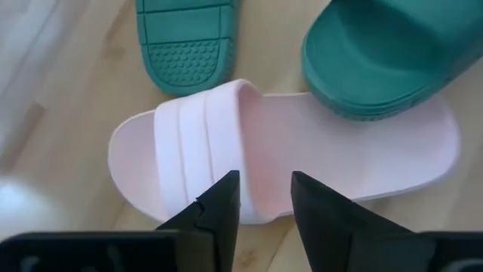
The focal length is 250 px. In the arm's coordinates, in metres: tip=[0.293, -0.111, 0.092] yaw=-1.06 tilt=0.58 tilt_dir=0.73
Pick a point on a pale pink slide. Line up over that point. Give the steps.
Pale pink slide: pixel (279, 152)
Going straight down, the gripper lands at: (273, 186)
Offset right in the picture ≈ 0.007 m
Offset up in the picture ≈ 0.025 m
Picture right, in the arm's axes = (cos(yaw), sin(yaw)) = (cos(-1.06), sin(-1.06)) = (0.489, -0.872)
Picture up, in the arm's axes = (-sin(yaw), cos(yaw)) = (0.872, 0.489)
Move = offset right * picture right + offset up * picture up = 0.007 * (0.489, -0.872) + 0.025 * (0.872, 0.489) = (0.025, 0.006) m
New position = tip + move = (0.293, -0.111) + (0.025, 0.006) = (0.318, -0.105) m
Length of the move = sqrt(0.025^2 + 0.006^2) = 0.026 m
Lined up already (within 0.02 m)? 0.026 >= 0.02, so no
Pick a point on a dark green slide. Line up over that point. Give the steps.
Dark green slide: pixel (392, 53)
Going straight down, the gripper lands at: (273, 186)
Offset right in the picture ≈ 0.085 m
Offset up in the picture ≈ 0.086 m
Picture right, in the arm's axes = (cos(yaw), sin(yaw)) = (cos(-1.06), sin(-1.06)) = (0.489, -0.872)
Picture up, in the arm's axes = (-sin(yaw), cos(yaw)) = (0.872, 0.489)
Move = offset right * picture right + offset up * picture up = 0.085 * (0.489, -0.872) + 0.086 * (0.872, 0.489) = (0.117, -0.032) m
New position = tip + move = (0.293, -0.111) + (0.117, -0.032) = (0.410, -0.143) m
Length of the move = sqrt(0.117^2 + (-0.032)^2) = 0.121 m
Lined up already (within 0.02 m)? 0.121 >= 0.02, so no
